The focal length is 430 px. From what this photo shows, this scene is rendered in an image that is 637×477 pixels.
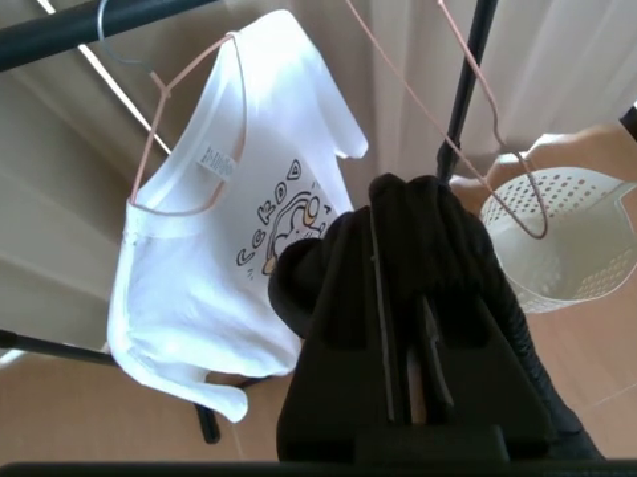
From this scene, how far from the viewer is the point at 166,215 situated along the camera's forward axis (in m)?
0.406

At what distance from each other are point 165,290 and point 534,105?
1163 millimetres

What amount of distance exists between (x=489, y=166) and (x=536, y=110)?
10.89 inches

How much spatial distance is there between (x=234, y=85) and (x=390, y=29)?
0.389 metres

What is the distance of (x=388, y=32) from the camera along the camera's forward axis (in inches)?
28.73

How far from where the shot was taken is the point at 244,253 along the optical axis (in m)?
0.613

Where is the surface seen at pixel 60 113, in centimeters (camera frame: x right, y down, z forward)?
(-35.9, -17.6, 63.6)

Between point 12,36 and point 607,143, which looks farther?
point 607,143

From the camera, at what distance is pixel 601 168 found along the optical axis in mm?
1506

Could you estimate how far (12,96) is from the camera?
586 millimetres

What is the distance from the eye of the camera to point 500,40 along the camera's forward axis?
0.868 m

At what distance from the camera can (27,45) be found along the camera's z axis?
0.291 metres

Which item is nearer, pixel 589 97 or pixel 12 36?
pixel 12 36

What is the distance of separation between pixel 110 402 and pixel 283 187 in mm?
1119

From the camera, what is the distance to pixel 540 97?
115.8cm

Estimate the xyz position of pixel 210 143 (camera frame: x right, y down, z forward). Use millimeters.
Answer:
(-108, -97, 452)

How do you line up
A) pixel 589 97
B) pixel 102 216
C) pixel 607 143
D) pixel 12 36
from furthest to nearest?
pixel 607 143 > pixel 589 97 > pixel 102 216 > pixel 12 36

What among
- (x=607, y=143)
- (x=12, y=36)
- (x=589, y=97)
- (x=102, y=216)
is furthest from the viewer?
(x=607, y=143)

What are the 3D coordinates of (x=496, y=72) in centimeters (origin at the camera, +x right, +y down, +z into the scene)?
(41.4, -38.6, 96.8)

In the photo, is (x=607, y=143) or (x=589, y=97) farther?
(x=607, y=143)

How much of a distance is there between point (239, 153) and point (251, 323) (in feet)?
0.844

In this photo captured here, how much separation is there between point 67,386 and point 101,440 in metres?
0.214

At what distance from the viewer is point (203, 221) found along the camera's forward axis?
467 millimetres
